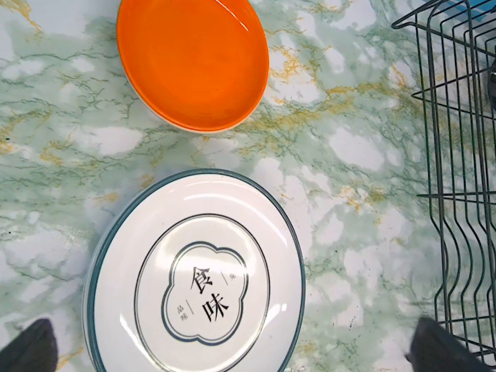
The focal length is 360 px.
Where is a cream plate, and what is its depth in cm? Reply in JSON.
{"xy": [193, 299], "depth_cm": 29.3}
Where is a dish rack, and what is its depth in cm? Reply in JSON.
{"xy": [475, 190], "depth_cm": 53.0}
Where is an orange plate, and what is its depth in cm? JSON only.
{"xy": [189, 30], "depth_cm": 35.5}
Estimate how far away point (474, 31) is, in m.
0.606
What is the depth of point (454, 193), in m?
0.499
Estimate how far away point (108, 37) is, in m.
0.331
